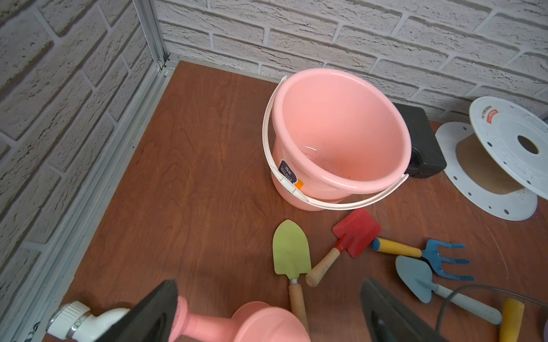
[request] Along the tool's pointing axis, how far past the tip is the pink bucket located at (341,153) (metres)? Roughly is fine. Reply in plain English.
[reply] Moving straight along its axis, the tool tip reaches the level of the pink bucket located at (341,153) after 0.34 m.
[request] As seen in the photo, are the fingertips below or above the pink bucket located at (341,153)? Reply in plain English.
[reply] In the photo, the fingertips are below the pink bucket located at (341,153).
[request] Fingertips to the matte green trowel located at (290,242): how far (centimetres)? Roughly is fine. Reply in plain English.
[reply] The matte green trowel located at (290,242) is located 30 cm from the end effector's fingertips.
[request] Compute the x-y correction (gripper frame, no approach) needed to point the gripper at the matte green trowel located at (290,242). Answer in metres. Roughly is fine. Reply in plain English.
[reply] The in-plane displacement from the gripper axis to the matte green trowel located at (290,242) amounts to 0.04 m to the right and 0.19 m down.
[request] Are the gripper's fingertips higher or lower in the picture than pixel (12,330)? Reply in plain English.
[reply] The gripper's fingertips are higher in the picture.
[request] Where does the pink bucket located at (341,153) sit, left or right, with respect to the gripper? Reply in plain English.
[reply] To bring the tool in line with the pink bucket located at (341,153), nudge it right.
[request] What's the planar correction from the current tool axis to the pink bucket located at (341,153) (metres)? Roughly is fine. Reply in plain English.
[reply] The in-plane displacement from the gripper axis to the pink bucket located at (341,153) amounts to 0.16 m to the right and 0.06 m down.
